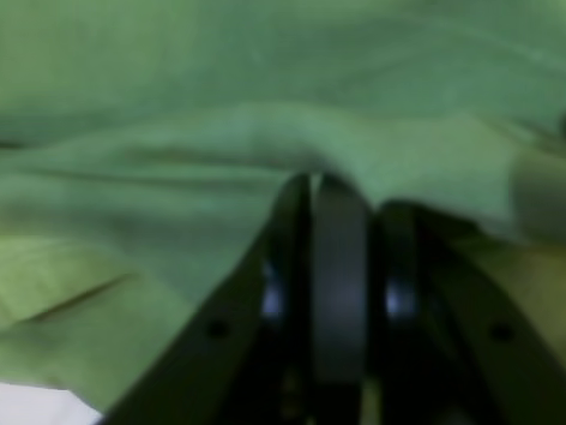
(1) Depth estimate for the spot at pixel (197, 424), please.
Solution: 7.0 centimetres
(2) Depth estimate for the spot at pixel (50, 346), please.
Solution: 19.2 centimetres
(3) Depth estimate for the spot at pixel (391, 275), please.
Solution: 9.3 centimetres
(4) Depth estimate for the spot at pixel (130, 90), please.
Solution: 15.9 centimetres
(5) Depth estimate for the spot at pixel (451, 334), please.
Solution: 8.3 centimetres
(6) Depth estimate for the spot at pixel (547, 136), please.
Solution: 12.0 centimetres
